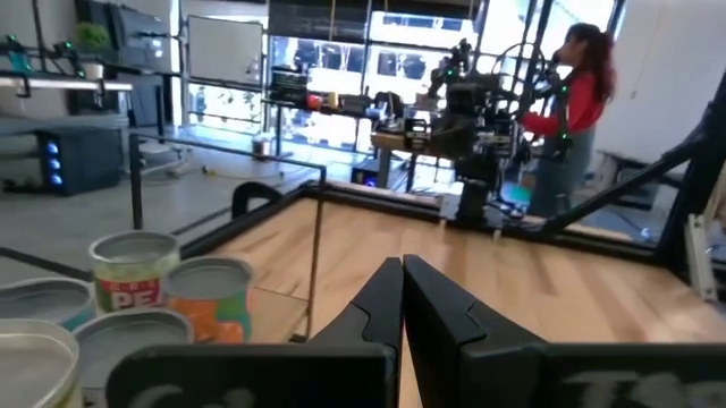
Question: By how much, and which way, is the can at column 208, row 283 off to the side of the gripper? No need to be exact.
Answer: 13cm to the left to line up with the can at column 208, row 283.

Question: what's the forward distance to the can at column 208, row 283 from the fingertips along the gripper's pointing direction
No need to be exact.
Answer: Around 14cm to go.

